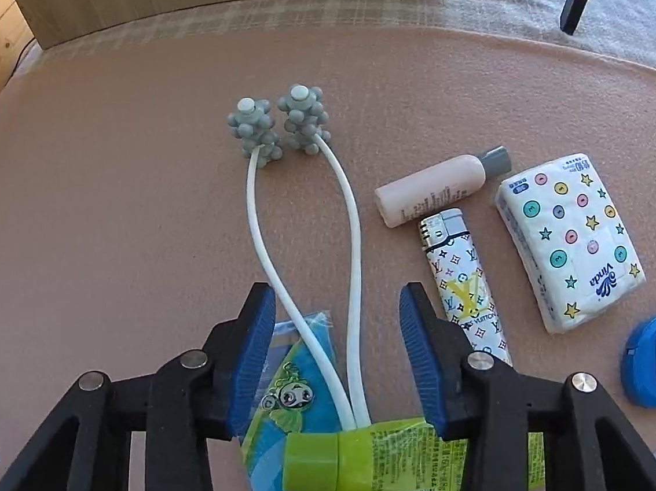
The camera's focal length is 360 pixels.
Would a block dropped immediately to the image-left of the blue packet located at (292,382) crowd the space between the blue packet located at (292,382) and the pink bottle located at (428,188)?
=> No.
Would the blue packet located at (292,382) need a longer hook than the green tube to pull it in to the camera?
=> Yes.
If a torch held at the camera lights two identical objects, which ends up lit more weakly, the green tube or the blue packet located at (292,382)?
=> The blue packet.
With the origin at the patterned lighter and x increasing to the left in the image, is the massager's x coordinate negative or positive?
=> Positive.
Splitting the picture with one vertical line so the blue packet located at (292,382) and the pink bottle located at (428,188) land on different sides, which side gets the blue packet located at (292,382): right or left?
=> Left.
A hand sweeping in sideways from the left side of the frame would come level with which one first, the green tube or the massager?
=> The massager.
